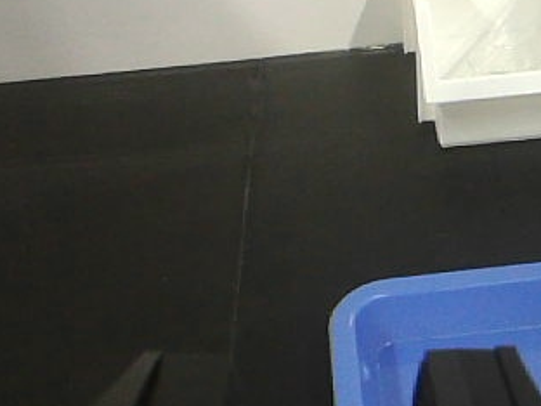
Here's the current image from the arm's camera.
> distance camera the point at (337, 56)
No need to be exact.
Around 83 centimetres
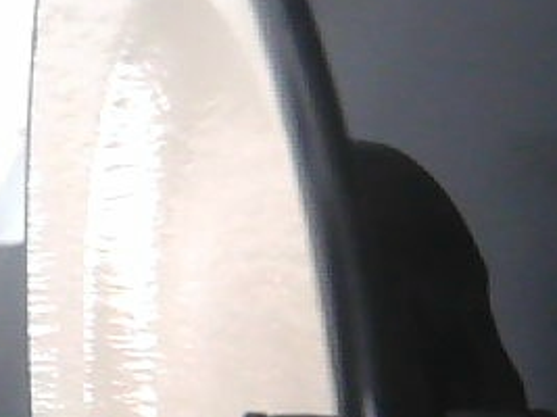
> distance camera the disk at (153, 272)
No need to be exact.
Around 23 centimetres
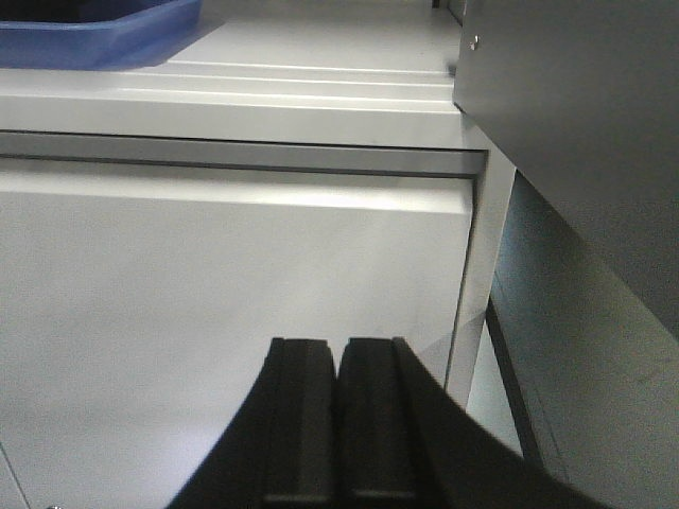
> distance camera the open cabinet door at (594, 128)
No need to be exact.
Around 18 centimetres
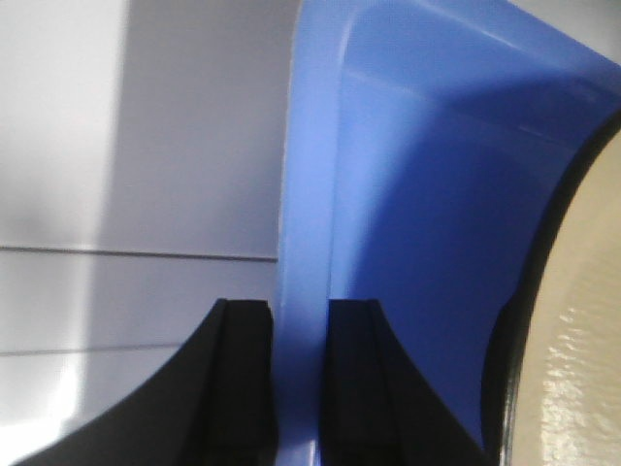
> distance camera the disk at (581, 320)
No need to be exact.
Around 16 centimetres
